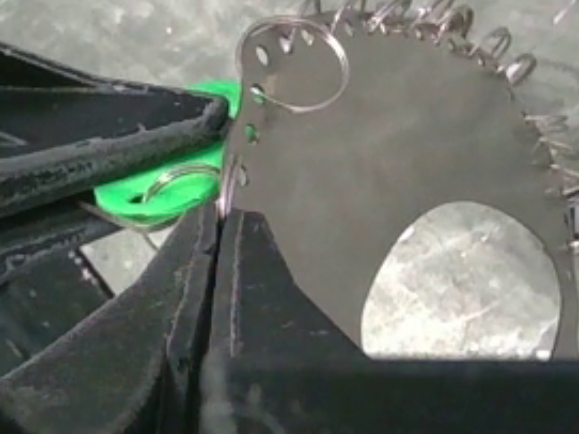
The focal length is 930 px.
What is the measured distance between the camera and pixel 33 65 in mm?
181

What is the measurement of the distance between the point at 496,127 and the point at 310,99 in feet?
0.165

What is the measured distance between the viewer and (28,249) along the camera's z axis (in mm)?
163

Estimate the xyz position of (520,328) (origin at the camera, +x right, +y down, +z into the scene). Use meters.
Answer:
(0.090, 0.042, 0.372)

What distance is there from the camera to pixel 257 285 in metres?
0.107

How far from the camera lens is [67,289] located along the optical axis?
1.586ft

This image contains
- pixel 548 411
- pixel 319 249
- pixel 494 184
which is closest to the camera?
pixel 548 411

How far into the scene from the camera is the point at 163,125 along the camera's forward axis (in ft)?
0.547

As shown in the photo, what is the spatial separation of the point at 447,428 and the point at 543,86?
0.352 meters

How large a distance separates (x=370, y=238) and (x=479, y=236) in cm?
20.3

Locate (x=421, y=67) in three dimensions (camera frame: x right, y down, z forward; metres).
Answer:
(0.028, -0.032, 0.197)

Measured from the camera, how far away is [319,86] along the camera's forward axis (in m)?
0.183

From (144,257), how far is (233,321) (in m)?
0.374

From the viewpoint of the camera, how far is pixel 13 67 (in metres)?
0.182

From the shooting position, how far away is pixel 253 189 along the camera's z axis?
0.171 meters

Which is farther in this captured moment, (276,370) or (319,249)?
(319,249)

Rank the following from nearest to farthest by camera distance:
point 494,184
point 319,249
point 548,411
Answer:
point 548,411 < point 319,249 < point 494,184

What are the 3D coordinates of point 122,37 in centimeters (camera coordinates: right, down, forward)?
(-8.6, -9.3, 47.1)

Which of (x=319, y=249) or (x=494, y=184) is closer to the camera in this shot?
(x=319, y=249)

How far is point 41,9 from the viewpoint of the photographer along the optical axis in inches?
19.62

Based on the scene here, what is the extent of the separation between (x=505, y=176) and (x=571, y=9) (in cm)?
18.0
